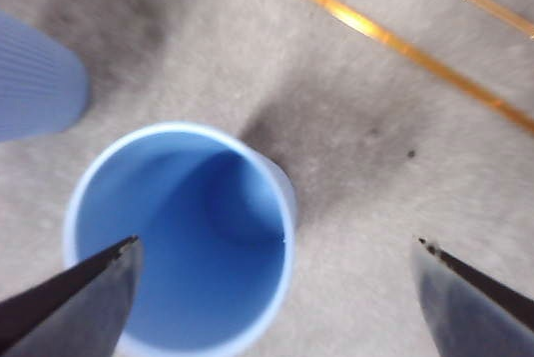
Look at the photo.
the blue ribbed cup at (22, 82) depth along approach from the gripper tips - 10.0 cm.
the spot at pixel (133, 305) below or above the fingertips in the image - Below.
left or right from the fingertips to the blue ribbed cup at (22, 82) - Left.
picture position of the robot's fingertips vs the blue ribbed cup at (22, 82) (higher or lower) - Lower.
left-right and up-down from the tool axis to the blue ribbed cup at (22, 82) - 12.5 cm to the left, 3.0 cm up.
